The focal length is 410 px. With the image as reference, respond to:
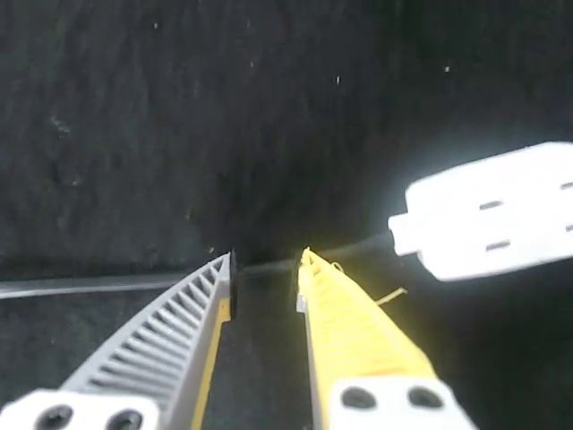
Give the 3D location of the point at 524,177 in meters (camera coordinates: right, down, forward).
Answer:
(0.067, -0.008, 0.111)

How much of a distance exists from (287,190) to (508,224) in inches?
2.45

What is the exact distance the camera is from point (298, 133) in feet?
0.41

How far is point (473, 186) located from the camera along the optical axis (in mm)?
113

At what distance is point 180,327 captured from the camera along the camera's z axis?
0.10m

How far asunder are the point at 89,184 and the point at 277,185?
5.7cm

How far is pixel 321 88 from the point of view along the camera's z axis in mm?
122

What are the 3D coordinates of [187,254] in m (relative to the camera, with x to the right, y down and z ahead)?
(-0.028, 0.014, 0.128)

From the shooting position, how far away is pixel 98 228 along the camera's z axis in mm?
126

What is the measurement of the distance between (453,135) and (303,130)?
0.05 metres

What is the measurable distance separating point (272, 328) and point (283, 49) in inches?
3.41

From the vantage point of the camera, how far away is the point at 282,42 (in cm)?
12.0

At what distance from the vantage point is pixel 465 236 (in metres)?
0.12

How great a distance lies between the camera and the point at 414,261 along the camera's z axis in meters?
0.13

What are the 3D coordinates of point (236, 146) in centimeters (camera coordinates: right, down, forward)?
(-1.2, -1.9, 12.4)

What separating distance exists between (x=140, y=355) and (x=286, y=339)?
59mm

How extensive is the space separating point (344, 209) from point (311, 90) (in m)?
0.04

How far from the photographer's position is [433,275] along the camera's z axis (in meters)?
0.13
